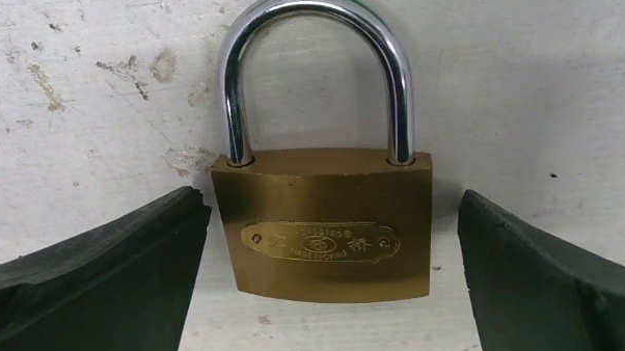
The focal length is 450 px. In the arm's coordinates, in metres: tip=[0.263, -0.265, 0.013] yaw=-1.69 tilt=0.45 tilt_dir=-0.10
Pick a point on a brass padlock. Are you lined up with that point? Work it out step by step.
Brass padlock: at (325, 208)
Going straight down, the gripper lands at: (327, 196)
Offset right in the picture ≈ 0.001 m
Offset up in the picture ≈ 0.004 m
Picture right, in the arm's axes = (cos(yaw), sin(yaw)) = (cos(-1.69), sin(-1.69)) = (-0.119, -0.993)
Picture up, in the arm's axes = (-sin(yaw), cos(yaw)) = (0.993, -0.119)
Move = offset right × picture right + offset up × picture up = 0.001 × (-0.119, -0.993) + 0.004 × (0.993, -0.119) = (0.004, -0.001) m
New position = tip + move = (0.263, -0.265) + (0.004, -0.001) = (0.267, -0.266) m
Distance to move = √(0.004² + (-0.001)²) = 0.004 m
Lined up (within 0.02 m)? 0.004 < 0.02, so yes
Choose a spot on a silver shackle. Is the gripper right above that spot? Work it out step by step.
Silver shackle: at (304, 0)
Going straight down, the gripper lands at: (327, 196)
Offset right in the picture ≈ -0.006 m
Offset up in the picture ≈ 0.063 m
Picture right, in the arm's axes = (cos(yaw), sin(yaw)) = (cos(-1.69), sin(-1.69)) = (-0.119, -0.993)
Picture up, in the arm's axes = (-sin(yaw), cos(yaw)) = (0.993, -0.119)
Move = offset right × picture right + offset up × picture up = -0.006 × (-0.119, -0.993) + 0.063 × (0.993, -0.119) = (0.063, -0.002) m
New position = tip + move = (0.263, -0.265) + (0.063, -0.002) = (0.326, -0.267) m
Distance to move = √(0.063² + (-0.002)²) = 0.063 m
Lined up (within 0.02 m)? 0.063 ≥ 0.02, so no
